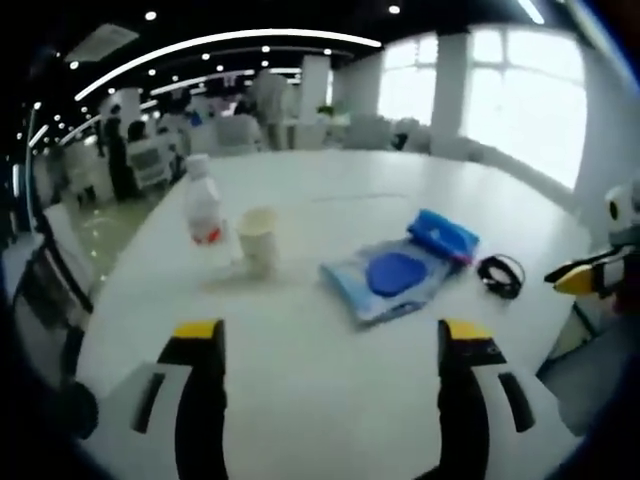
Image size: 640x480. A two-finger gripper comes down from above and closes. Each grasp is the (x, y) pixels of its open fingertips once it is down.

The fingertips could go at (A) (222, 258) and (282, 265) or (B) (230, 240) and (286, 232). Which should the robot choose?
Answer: B

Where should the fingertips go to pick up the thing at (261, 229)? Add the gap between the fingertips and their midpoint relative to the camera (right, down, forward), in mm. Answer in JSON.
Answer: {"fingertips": [[231, 241], [285, 233]], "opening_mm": 80, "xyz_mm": [-100, 3, 294]}

